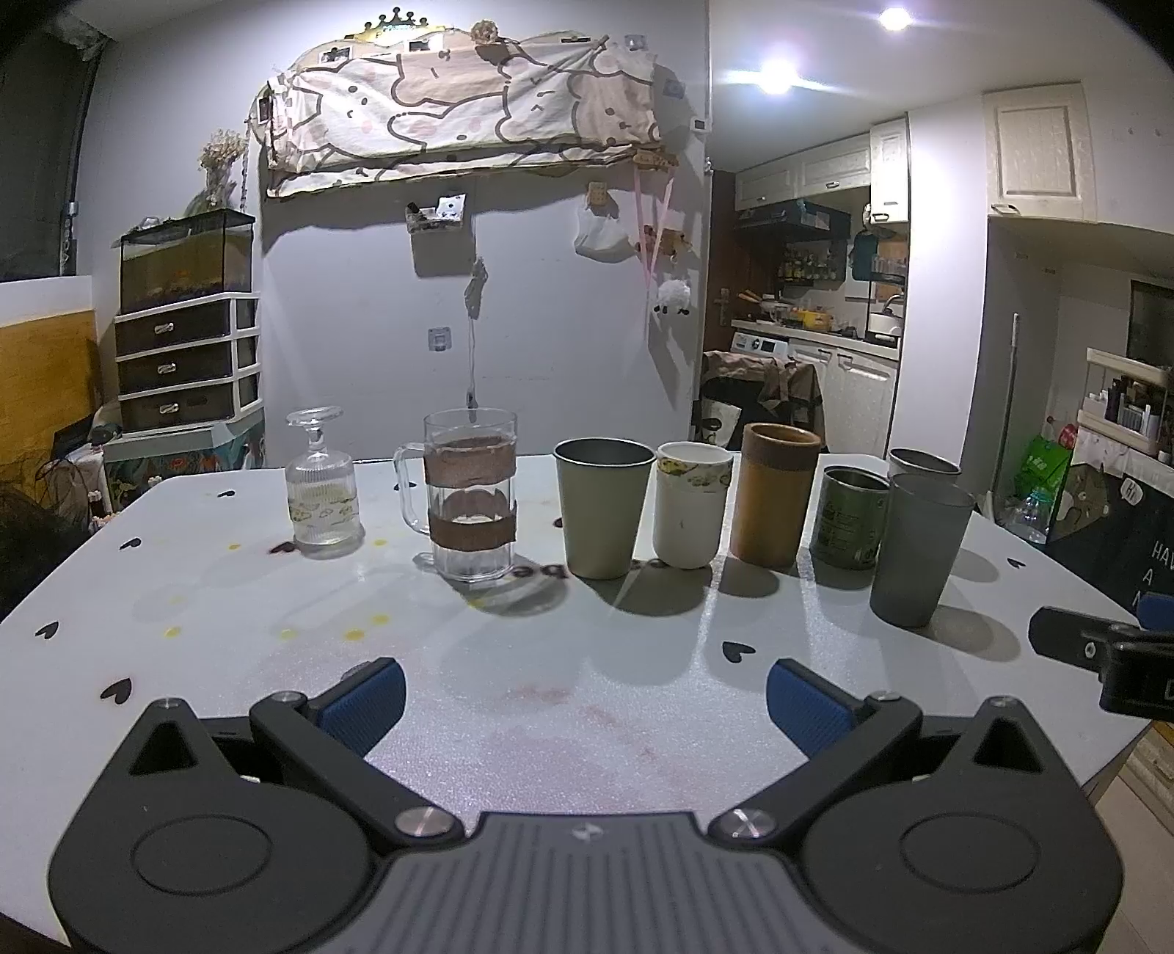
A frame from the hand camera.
If x runs from the photo's left edge rightward, is the white cup at 695,475's x minus the grey tumbler at 931,511's x negative?

yes

Where would you grab the grey tumbler at 931,511, its right or left side, to pull it in toward the middle of the image?

left

If this photo were placed immediately to the left of another photo, would the brown cup at 780,455 be closer to the join than to this photo's outer edge?

yes

